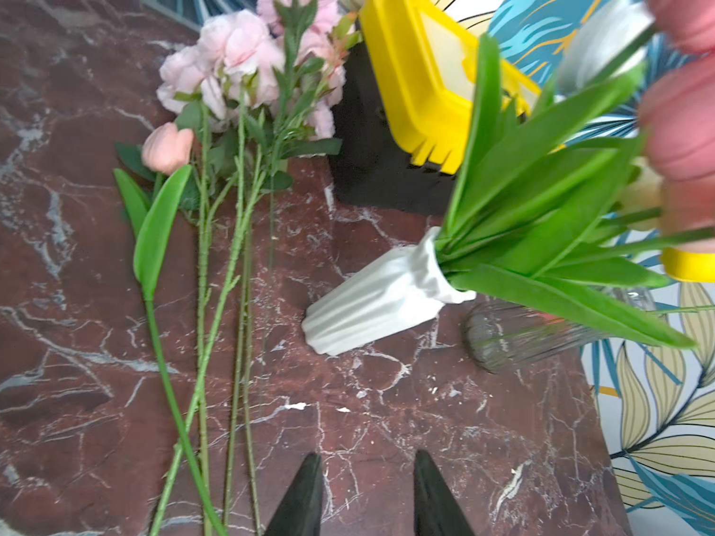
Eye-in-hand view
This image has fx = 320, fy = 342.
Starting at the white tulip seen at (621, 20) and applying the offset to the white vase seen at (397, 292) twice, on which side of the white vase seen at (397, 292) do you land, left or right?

Left.

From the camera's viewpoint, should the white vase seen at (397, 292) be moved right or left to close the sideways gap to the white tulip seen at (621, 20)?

Right.

